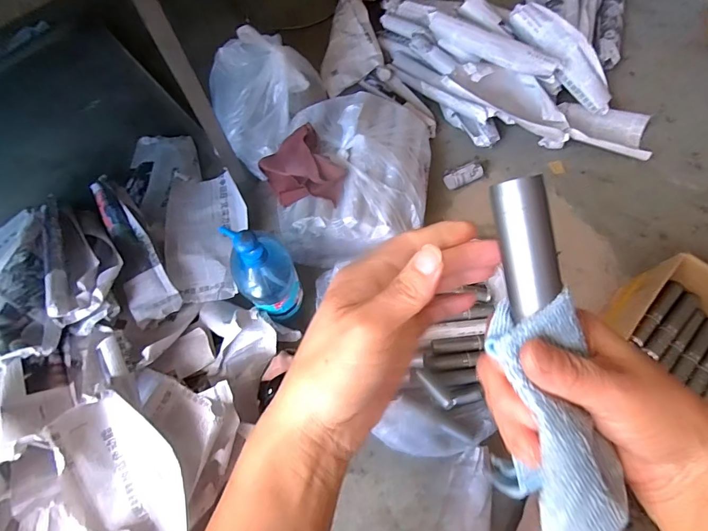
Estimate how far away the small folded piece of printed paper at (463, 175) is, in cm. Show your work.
Edge pixels: (444, 184), (483, 166)
Real span ~ 8.8 cm
Apparent span = sqrt((483 - 444)**2 + (184 - 166)**2) = 43 px
Focal length ~ 400 px
Distance = focal length * real span / apparent span = 400 * 8.8 / 43 = 81.9 cm
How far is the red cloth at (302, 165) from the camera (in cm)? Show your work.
Edge pixels: (284, 139), (335, 206)
Real span ~ 14.7 cm
Apparent span = sqrt((335 - 284)**2 + (206 - 139)**2) = 84 px
Distance = focal length * real span / apparent span = 400 * 14.7 / 84 = 70.0 cm
